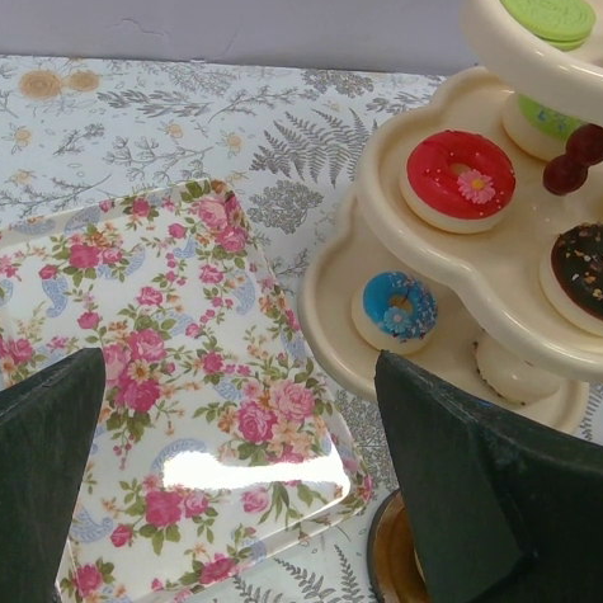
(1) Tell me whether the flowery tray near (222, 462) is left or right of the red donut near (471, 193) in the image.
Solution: Left
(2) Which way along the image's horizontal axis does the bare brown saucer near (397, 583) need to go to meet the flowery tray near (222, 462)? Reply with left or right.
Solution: Left
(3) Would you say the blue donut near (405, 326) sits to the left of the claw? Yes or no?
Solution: No
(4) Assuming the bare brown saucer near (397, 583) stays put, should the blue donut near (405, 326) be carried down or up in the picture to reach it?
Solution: Down
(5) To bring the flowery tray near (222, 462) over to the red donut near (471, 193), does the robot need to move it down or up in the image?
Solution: Up
